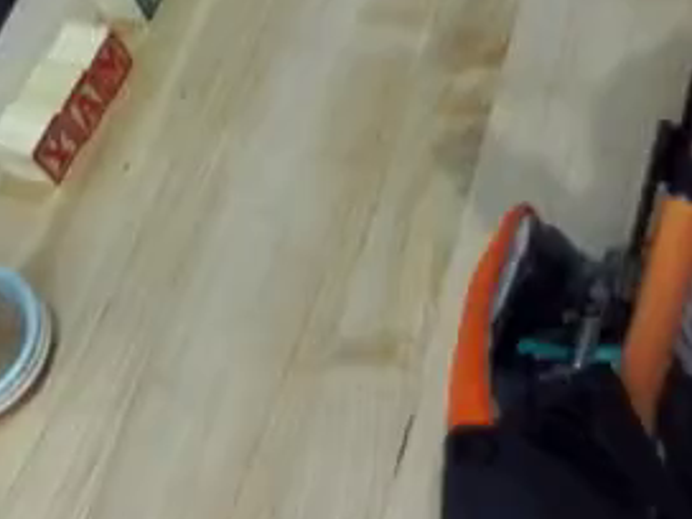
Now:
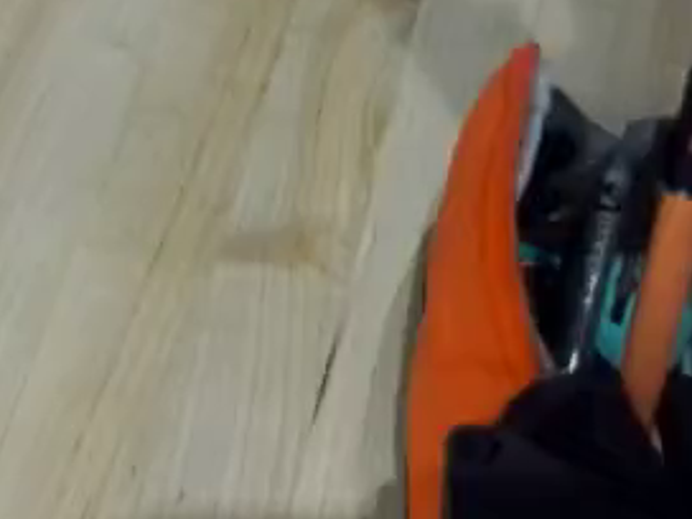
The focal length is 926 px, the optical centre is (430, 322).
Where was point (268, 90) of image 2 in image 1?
[366, 240]
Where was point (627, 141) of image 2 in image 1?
[606, 264]
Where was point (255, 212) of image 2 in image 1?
[356, 328]
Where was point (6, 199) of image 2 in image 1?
[192, 330]
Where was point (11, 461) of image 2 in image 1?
[195, 507]
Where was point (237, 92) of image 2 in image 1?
[345, 244]
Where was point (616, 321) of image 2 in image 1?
hidden
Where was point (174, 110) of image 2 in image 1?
[302, 260]
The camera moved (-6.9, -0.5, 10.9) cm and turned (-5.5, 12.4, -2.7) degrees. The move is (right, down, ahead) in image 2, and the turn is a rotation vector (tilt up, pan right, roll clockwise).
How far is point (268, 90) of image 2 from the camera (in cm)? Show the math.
Match in image 1: (366, 240)
Lens distortion: small
Corrected for the turn = (366, 240) rotated by (5.5, -12.4, 2.7) degrees = (162, 136)
Shift in x = 162 − 268 = -106 px
Pixels from centre = 162 − 430 = -268 px
Depth = (focal length × move right − pixels from centre × move ahead) ÷ shift = (926 × (-6.9) − (-268) × 10.9) ÷ (-106) = (-6389.4 − (-2921.2)) ÷ (-106) = -3468.2 ÷ (-106) = 32.7 cm
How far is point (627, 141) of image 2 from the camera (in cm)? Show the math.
Match in image 1: (606, 264)
Lens distortion: small
Corrected for the turn = (606, 264) rotated by (5.5, -12.4, 2.7) degrees = (409, 179)
Shift in x = 409 − 627 = -218 px
Pixels from centre = 409 − 430 = -21 px
Depth = (focal length × move right − pixels from centre × move ahead) ÷ shift = (926 × (-6.9) − (-21) × 10.9) ÷ (-218) = (-6389.4 − (-228.9)) ÷ (-218) = -6160.5 ÷ (-218) = 28.3 cm
